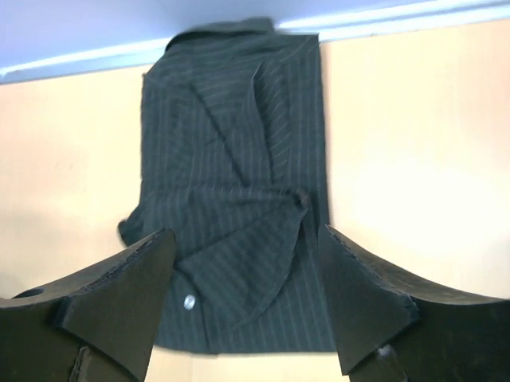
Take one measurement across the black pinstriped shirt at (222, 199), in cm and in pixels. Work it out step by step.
True size ≈ 41.3 cm
Opposite edges: (214, 24), (230, 353)
Apparent size = √((230 - 214)² + (353 - 24)²) = 329 px
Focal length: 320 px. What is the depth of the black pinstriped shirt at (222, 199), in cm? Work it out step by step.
Distance = focal length × true size / apparent size = 320 × 41.3 / 329 = 40.2 cm
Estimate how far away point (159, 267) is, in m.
0.12
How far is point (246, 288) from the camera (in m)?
0.35
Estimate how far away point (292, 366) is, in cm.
36.7
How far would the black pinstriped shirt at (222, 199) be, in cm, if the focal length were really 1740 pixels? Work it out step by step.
Distance = focal length × true size / apparent size = 1740 × 41.3 / 329 = 218.4 cm
